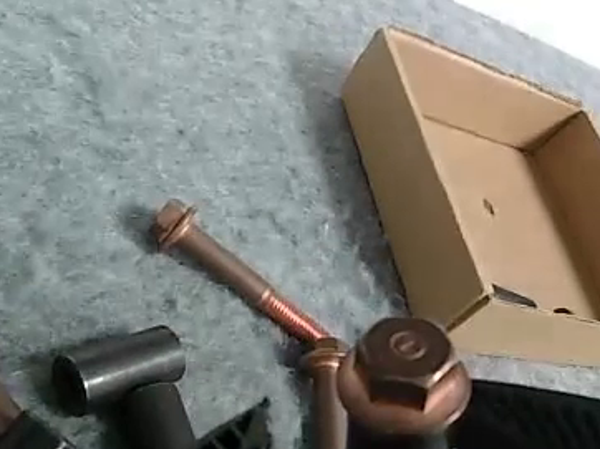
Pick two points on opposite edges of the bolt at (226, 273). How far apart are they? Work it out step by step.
Real size: about 6.2 cm
Opposite edges: (160, 211), (293, 336)
Size in the image = sqrt((293 - 160)^2 + (336 - 211)^2) = 183 px
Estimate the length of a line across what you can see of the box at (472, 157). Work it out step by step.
Real size: about 17.4 cm
Opposite edges: (409, 34), (579, 363)
Size in the image = sqrt((579 - 409)^2 + (363 - 34)^2) = 370 px
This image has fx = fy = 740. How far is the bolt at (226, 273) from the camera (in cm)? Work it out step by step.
Distance = focal length * real size / size in the image = 740 * 6.2 / 183 = 25.1 cm
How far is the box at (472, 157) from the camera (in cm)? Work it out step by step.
Distance = focal length * real size / size in the image = 740 * 17.4 / 370 = 34.8 cm
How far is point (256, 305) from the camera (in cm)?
25.8
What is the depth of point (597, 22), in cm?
60.6
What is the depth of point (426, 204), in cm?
30.5
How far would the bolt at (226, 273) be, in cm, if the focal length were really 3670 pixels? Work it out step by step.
Distance = focal length * real size / size in the image = 3670 * 6.2 / 183 = 124.3 cm
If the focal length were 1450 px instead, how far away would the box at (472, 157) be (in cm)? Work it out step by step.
Distance = focal length * real size / size in the image = 1450 * 17.4 / 370 = 68.2 cm
